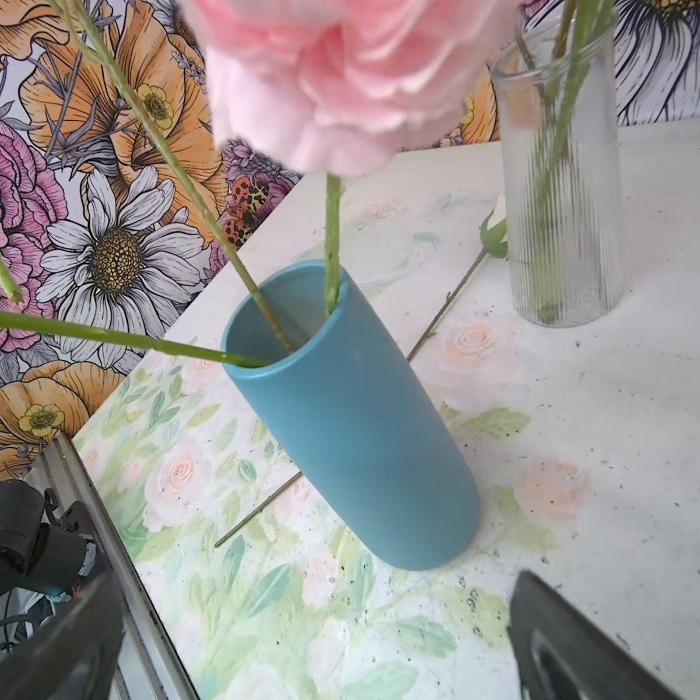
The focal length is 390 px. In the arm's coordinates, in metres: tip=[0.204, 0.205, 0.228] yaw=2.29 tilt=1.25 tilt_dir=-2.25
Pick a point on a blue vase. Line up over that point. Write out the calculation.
Blue vase: pixel (339, 399)
Where the gripper would land: (481, 686)
Error right in the picture ~ -0.004 m
Error up in the picture ~ 0.082 m
Picture right, in the arm's axes = (cos(yaw), sin(yaw)) = (cos(2.29), sin(2.29)) = (-0.659, 0.752)
Picture up, in the arm's axes = (-sin(yaw), cos(yaw)) = (-0.752, -0.659)
Move = error right * picture right + error up * picture up = -0.004 * (-0.659, 0.752) + 0.082 * (-0.752, -0.659) = (-0.059, -0.057) m
Target = tip + move = (0.204, 0.205) + (-0.059, -0.057) = (0.145, 0.148) m
Distance to move = sqrt((-0.059)**2 + (-0.057)**2) = 0.082 m
Already lined up (within 0.02 m)? 0.082 >= 0.02, so no
